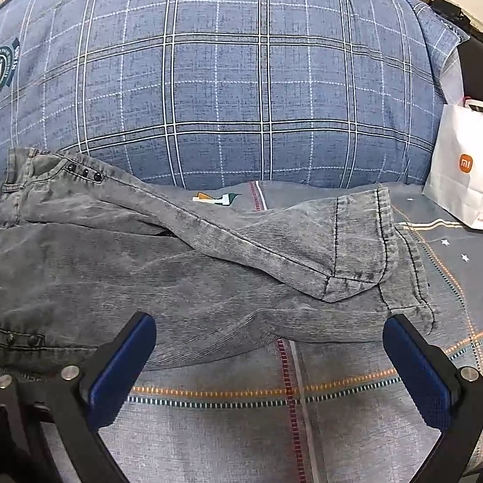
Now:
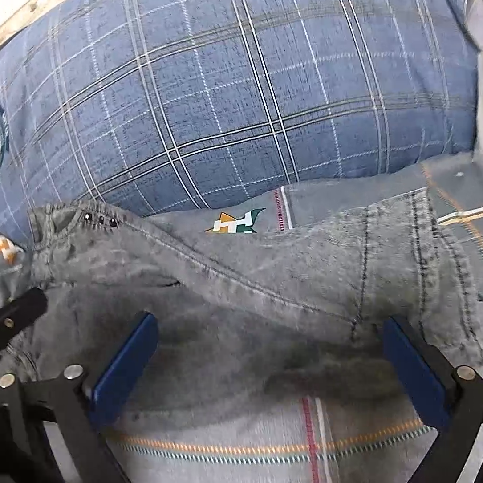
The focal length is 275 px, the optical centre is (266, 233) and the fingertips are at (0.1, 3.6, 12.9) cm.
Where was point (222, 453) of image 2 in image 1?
[196, 397]
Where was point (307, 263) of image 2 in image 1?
[290, 225]
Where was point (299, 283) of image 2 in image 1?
[281, 240]
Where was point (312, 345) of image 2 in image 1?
[290, 293]
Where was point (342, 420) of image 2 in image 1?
[317, 364]
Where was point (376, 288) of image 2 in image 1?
[346, 250]
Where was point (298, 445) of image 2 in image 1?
[276, 389]
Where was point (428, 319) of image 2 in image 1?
[387, 286]
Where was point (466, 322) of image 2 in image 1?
[418, 293]
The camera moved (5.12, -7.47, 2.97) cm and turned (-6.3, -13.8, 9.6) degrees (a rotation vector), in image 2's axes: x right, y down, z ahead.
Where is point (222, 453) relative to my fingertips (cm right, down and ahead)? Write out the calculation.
Same point in image 1: (196, 397)
Lens distortion: too large to triangulate
Estimated depth ≈ 18.1 cm
Right of the camera ≈ -3.8 cm
Down from the camera ≈ 19.4 cm
Offset = (right, down, depth) - fingertips = (-3.8, 19.4, 18.1) - (0.1, 3.6, 12.9) = (-3.9, 15.8, 5.2) cm
Between the fingers? no
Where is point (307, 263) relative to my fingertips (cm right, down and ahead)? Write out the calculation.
Same point in image 1: (290, 225)
Lens distortion: small
Corrected for the turn = (290, 225) rotated by (6.3, 13.8, -9.6) degrees = (355, 183)
Disparity in y = 183 - 263 = -80 px
Pixels from centre = 183 - 233 = -50 px
Depth = (focal length · move down - pixels from centre · move ahead) / disparity = (275 · (-7.47) - (-50) · 2.97) / (-80) = (-2054.25 - (-148.5)) / (-80) = -1905.75 / (-80) = 23.8 cm
Right of the camera ≈ 3.7 cm
Down from the camera ≈ 2.7 cm
Offset = (right, down, depth) - fingertips = (3.7, 2.7, 23.8) - (0.1, 3.6, 12.9) = (3.6, -0.9, 10.9) cm
Between the fingers? no
